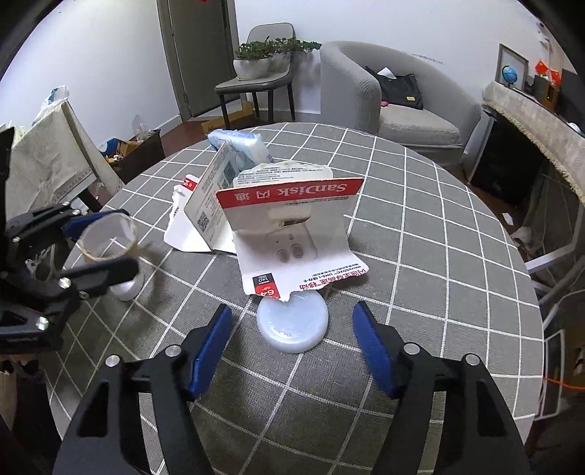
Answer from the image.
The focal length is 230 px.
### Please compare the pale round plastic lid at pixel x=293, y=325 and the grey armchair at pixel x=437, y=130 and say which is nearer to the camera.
the pale round plastic lid

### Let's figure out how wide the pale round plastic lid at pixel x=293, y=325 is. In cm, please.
about 3.7 centimeters

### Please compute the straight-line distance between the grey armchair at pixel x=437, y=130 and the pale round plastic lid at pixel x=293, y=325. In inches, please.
about 40.3 inches

